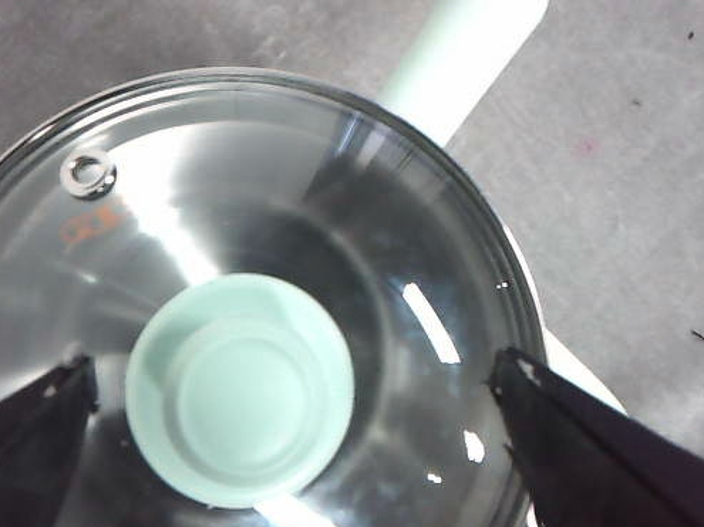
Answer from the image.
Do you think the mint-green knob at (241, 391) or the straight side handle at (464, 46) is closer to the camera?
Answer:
The mint-green knob.
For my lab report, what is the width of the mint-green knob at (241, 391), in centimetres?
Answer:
Probably around 5.0 cm.
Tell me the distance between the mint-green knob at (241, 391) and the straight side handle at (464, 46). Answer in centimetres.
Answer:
13.6 cm
